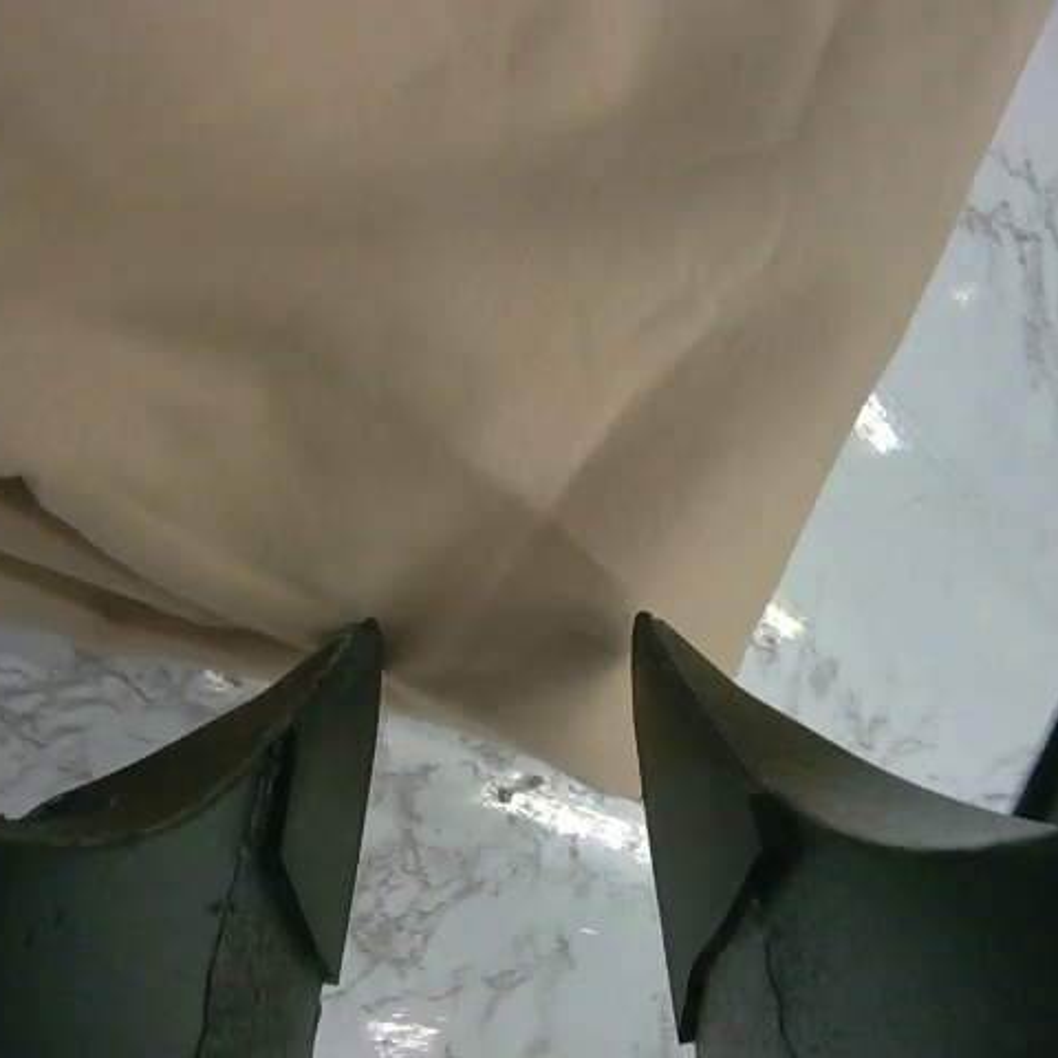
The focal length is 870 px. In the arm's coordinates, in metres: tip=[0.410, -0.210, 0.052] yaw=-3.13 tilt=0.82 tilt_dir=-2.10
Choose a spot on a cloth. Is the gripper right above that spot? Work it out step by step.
Cloth: at (457, 289)
Where the gripper would land: (488, 633)
Offset right in the image: about -0.007 m
Offset up in the image: about 0.058 m
Image right, in the arm's axes = (cos(yaw), sin(yaw)) = (cos(-3.13), sin(-3.13)) = (-1.000, -0.012)
Image up, in the arm's axes = (-sin(yaw), cos(yaw)) = (0.012, -1.000)
Move = offset right * image right + offset up * image up = -0.007 * (-1.000, -0.012) + 0.058 * (0.012, -1.000) = (0.008, -0.058) m
New position = tip + move = (0.410, -0.210) + (0.008, -0.058) = (0.418, -0.268) m
Distance to move = sqrt(0.008^2 + (-0.058)^2) = 0.059 m
Lined up (within 0.02 m)? 0.059 >= 0.02, so no
